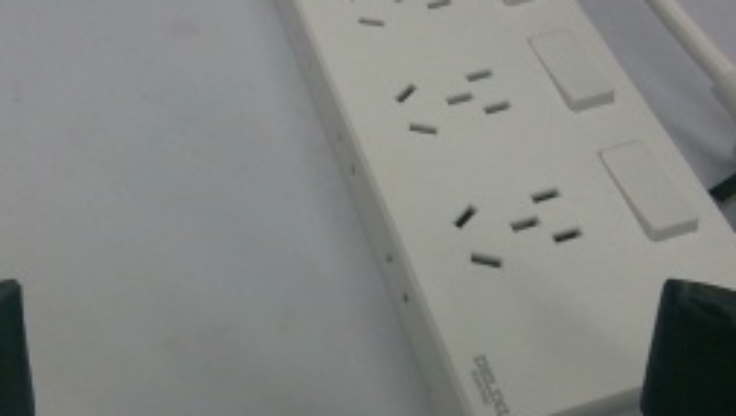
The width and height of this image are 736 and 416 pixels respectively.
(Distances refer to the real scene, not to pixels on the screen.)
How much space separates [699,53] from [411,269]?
116 millimetres

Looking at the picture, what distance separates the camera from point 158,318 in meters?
0.180

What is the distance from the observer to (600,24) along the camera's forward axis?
0.248 m

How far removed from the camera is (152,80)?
0.223m

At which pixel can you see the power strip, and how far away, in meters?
(475, 161), 0.185 meters

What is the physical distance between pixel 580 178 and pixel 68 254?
15.3 centimetres

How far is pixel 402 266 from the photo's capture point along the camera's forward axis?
6.71 inches

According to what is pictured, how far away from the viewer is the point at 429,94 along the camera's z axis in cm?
19.6

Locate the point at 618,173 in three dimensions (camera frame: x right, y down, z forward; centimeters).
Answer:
(6.7, -0.9, 18.5)

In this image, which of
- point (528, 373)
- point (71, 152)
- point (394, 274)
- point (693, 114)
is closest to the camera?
point (528, 373)

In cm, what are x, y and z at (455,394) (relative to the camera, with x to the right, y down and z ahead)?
(2.1, 4.5, 15.5)

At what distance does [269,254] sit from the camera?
0.634ft

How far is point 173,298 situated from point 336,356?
0.052m

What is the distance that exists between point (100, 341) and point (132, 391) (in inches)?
0.73

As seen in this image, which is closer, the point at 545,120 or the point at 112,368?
the point at 112,368

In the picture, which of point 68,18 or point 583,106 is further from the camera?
point 68,18

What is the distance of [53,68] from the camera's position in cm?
22.3

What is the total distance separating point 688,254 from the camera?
17.6 cm
